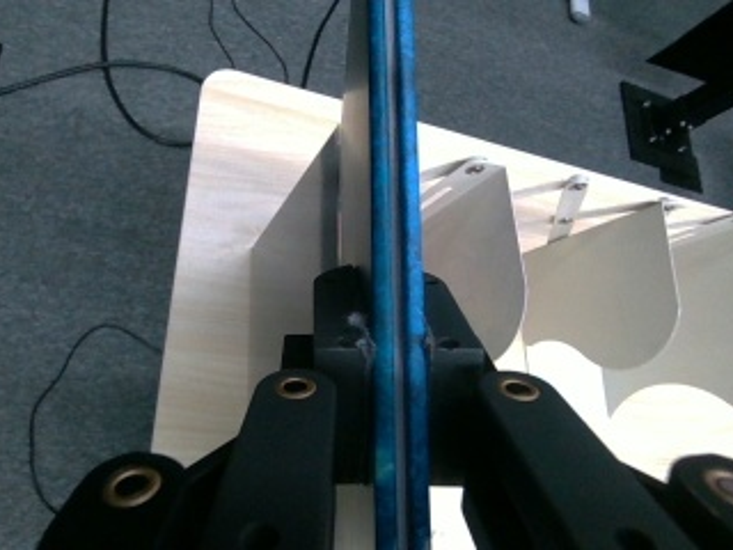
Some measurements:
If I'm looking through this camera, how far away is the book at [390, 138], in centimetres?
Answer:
8.8
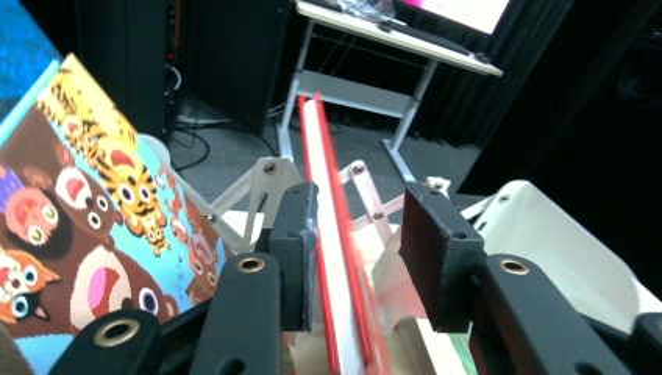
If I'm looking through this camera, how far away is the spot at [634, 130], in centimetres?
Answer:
130.9
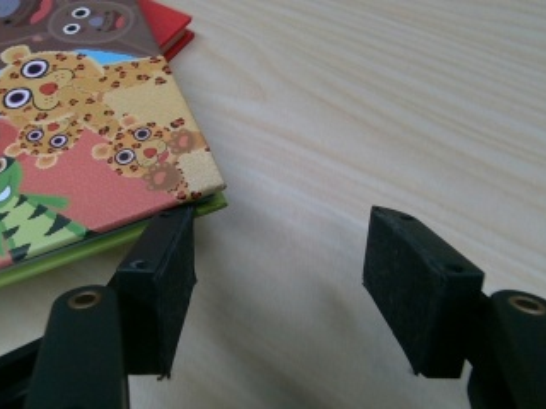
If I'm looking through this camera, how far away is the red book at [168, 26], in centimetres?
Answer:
16.1
